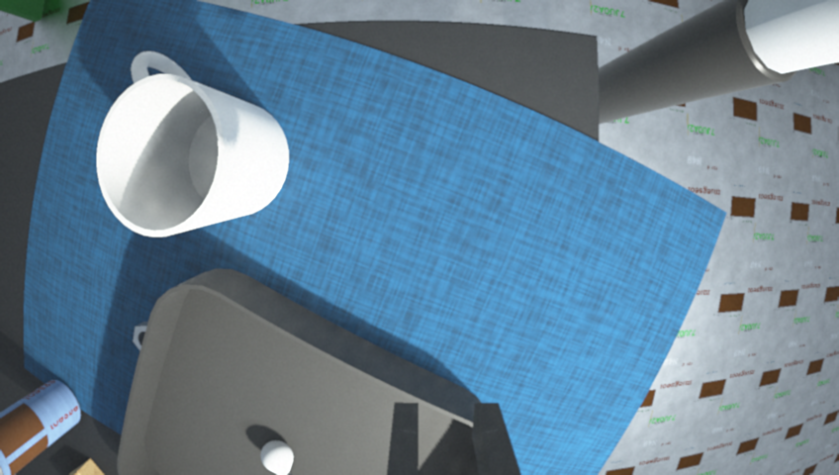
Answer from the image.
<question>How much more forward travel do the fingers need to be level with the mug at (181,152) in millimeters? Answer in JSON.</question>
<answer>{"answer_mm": 162}</answer>
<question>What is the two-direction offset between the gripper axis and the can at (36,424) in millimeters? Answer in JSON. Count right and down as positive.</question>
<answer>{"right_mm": -362, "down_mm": 132}</answer>
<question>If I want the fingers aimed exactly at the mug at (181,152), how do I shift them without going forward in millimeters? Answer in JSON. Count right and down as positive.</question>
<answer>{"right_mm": -183, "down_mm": -96}</answer>
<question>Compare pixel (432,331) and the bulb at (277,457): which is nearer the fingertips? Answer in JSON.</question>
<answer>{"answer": "pixel (432,331)"}</answer>
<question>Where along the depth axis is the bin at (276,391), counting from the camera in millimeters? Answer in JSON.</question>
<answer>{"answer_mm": 318}</answer>
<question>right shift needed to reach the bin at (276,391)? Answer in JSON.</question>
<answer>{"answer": false}</answer>
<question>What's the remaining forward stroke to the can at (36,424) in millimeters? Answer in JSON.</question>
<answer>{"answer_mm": 105}</answer>
